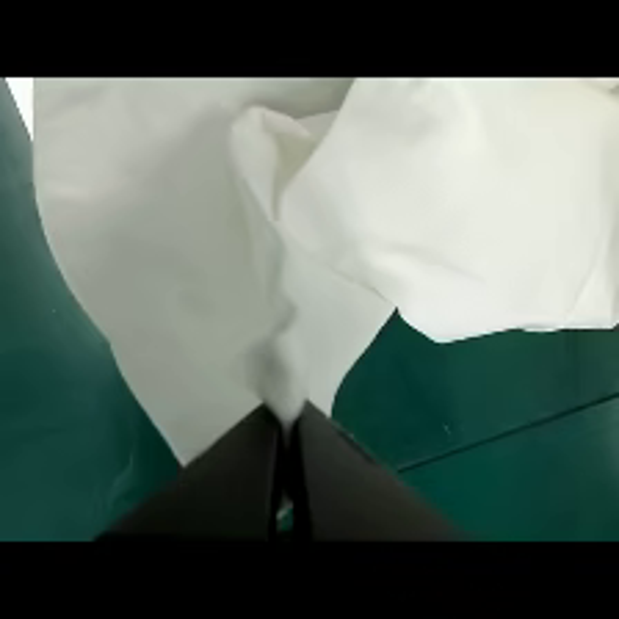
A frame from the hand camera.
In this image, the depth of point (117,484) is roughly 42.7 centimetres.
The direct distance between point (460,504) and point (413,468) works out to 5.5 centimetres.
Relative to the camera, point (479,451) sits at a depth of 48.2 centimetres.
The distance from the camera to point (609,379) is 47.7 centimetres.
